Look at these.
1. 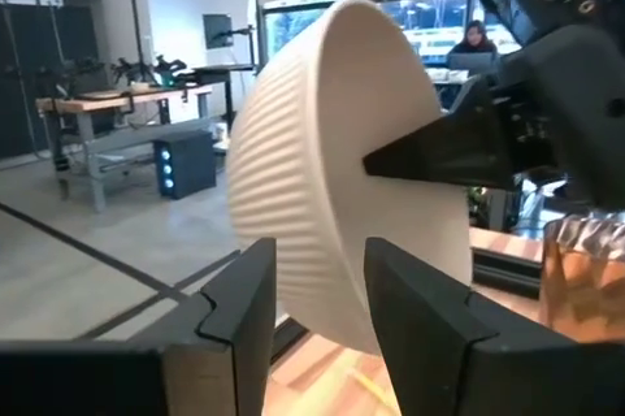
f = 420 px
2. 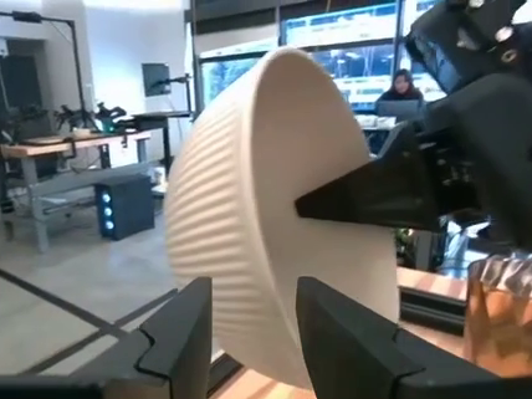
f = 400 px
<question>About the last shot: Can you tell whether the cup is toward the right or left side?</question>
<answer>right</answer>
